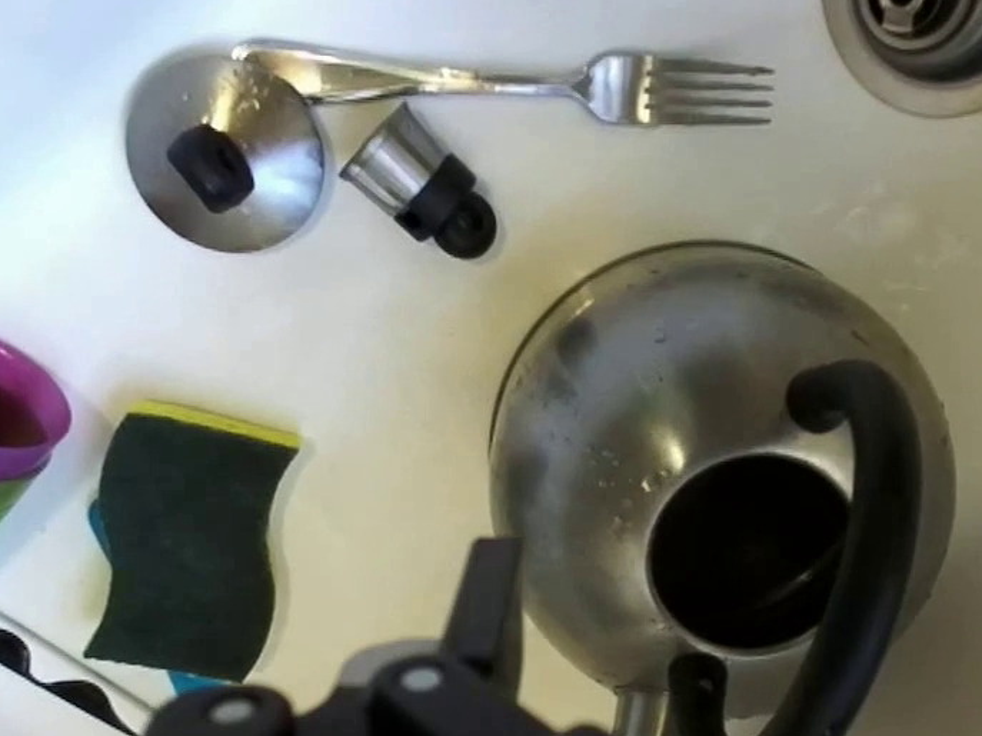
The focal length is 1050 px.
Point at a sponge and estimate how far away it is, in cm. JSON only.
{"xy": [189, 539], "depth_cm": 44.9}
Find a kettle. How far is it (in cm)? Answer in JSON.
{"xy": [588, 439], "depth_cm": 36.7}
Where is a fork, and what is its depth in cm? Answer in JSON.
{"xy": [611, 89], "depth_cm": 42.2}
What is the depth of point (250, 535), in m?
0.456
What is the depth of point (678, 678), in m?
0.370
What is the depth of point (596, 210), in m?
0.447
